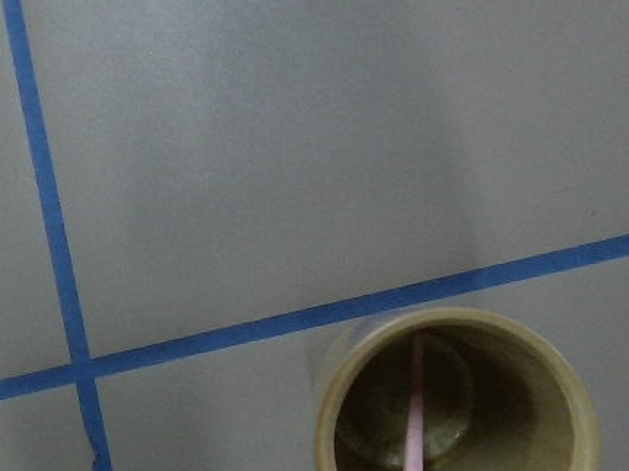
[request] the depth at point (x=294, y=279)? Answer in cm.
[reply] ~33 cm
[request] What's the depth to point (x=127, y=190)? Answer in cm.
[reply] ~34 cm
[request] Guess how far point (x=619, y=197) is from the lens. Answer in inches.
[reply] ~13 in
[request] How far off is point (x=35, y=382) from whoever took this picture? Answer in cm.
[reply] ~33 cm
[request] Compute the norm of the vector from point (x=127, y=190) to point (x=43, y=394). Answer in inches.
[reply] ~4 in
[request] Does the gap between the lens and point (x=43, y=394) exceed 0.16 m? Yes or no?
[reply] yes
